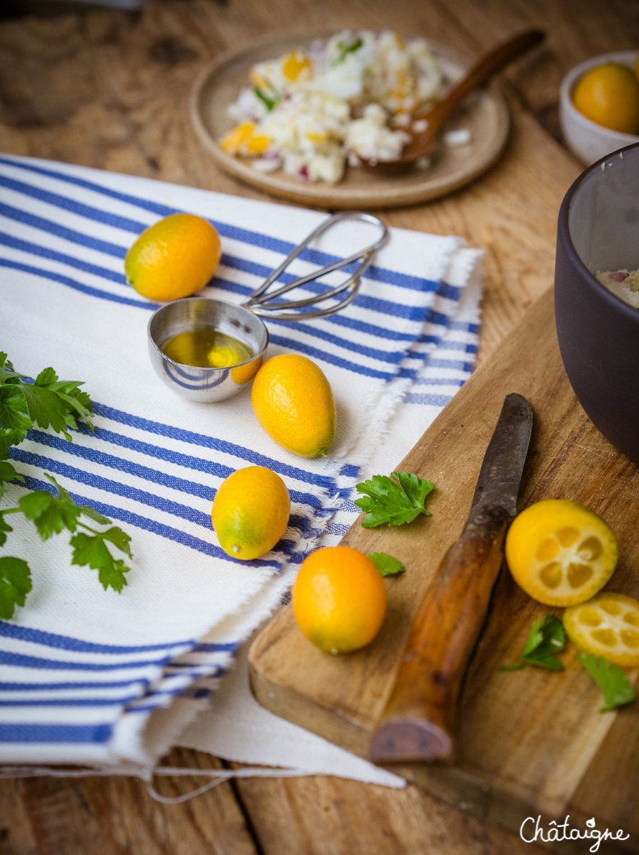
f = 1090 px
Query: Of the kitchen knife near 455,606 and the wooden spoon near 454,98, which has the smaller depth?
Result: kitchen knife
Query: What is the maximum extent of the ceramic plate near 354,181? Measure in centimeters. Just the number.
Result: 19.3
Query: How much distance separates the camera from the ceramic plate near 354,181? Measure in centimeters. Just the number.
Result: 65.1
